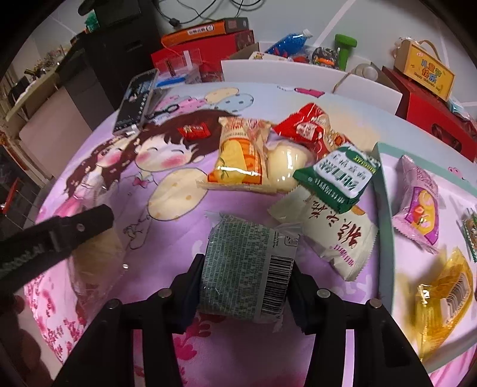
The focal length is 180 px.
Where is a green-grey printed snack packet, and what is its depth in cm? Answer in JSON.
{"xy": [247, 264], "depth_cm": 9.6}
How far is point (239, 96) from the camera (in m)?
0.265
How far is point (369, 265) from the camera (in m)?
0.121
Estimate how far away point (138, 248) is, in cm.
15.4
